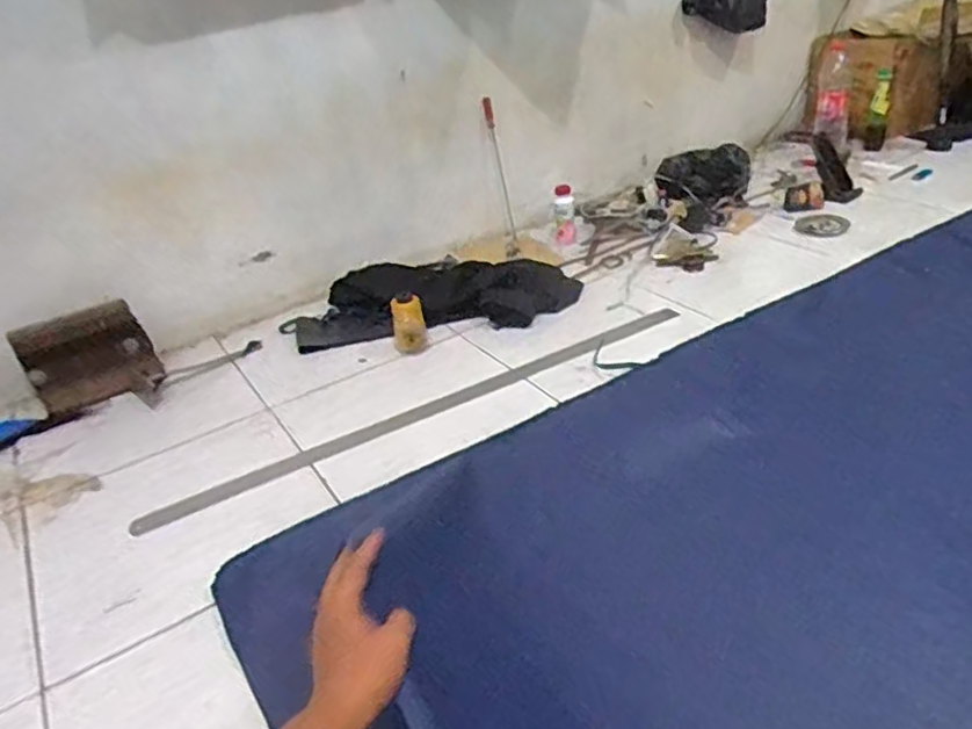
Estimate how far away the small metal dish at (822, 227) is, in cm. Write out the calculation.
Opposite edges: (793, 226), (850, 226)
Physical span ≈ 13.7 cm
Span in the image = 850 − 793 = 57 px
Focal length ≈ 720 px
Depth = focal length × physical span ÷ span in the image = 720 × 13.7 ÷ 57 = 173.1 cm
